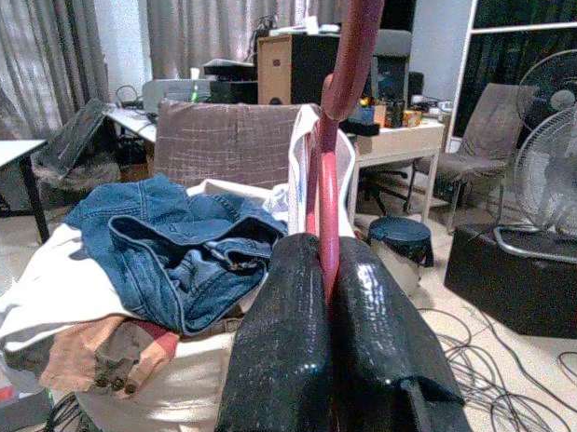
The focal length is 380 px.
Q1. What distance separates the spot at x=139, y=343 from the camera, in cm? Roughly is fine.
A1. Around 38 cm.

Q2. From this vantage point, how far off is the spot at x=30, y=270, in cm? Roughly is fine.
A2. Around 47 cm.

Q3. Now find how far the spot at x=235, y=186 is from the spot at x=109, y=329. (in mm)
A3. Around 328 mm.

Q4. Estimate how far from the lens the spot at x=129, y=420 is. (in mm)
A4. Around 443 mm.

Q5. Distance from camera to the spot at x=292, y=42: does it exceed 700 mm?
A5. Yes.

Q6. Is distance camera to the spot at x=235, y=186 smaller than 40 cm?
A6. No.

